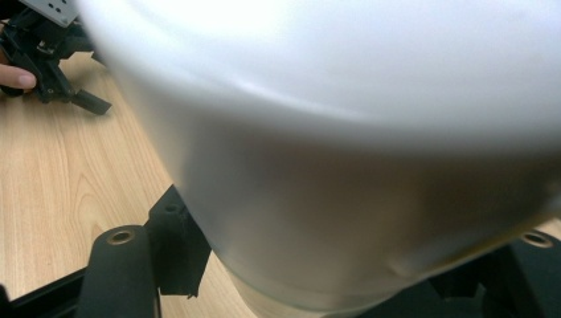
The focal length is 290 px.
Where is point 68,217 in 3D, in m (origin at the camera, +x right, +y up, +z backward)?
(-0.205, -0.057, -0.276)

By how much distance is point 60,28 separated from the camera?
13.17 inches

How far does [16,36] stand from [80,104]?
9.1cm

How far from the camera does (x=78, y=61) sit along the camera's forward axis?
43.9 centimetres

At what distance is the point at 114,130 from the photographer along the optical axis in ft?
1.151

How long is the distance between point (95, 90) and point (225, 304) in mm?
336

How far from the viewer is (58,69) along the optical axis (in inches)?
13.86

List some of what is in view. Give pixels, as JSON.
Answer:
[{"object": "lid", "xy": [331, 133]}]

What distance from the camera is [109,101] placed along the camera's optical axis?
1.257 ft

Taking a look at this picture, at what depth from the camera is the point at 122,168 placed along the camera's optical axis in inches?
12.42

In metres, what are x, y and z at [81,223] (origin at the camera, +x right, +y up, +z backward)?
(-0.191, -0.062, -0.274)

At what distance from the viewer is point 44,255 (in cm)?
25.3

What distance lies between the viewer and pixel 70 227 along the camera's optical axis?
0.271 metres

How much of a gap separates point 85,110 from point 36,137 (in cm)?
6.1

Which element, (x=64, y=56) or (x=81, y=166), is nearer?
(x=81, y=166)

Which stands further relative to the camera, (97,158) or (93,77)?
(93,77)

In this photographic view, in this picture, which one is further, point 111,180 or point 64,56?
point 64,56

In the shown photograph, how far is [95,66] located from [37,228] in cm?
26.6
